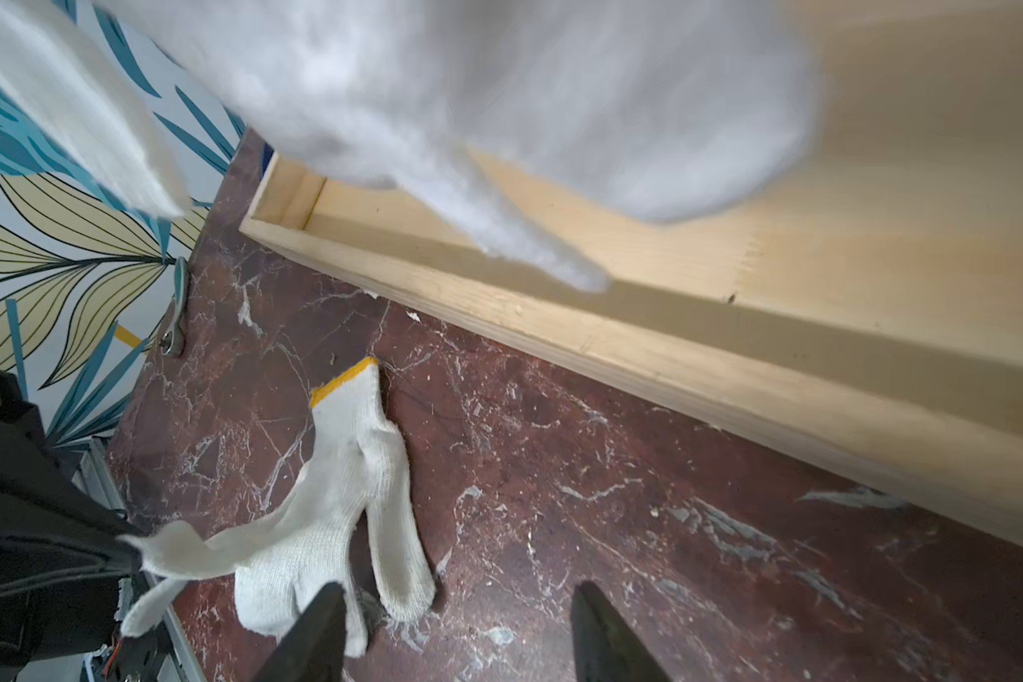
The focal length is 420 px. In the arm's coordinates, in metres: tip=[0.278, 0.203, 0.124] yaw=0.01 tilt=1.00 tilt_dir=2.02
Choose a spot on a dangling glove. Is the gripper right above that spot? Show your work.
Dangling glove: at (284, 554)
Spot straight below the gripper: (603, 583)
Gap right in the picture ≈ -0.155 m
Gap up in the picture ≈ 0.010 m
Picture right, in the arm's axes = (cos(yaw), sin(yaw)) = (cos(0.01), sin(0.01)) = (1.000, 0.010)
Picture up, in the arm's axes = (-sin(yaw), cos(yaw)) = (-0.010, 1.000)
Move = gap right · picture right + gap up · picture up = -0.155 · (1.000, 0.010) + 0.010 · (-0.010, 1.000) = (-0.155, 0.008) m
Goal = tip + move = (0.278, 0.203) + (-0.155, 0.008) = (0.123, 0.211) m
Distance to move = √((-0.155)² + 0.008²) = 0.155 m
Lined up (within 0.02 m)? 0.155 ≥ 0.02, so no
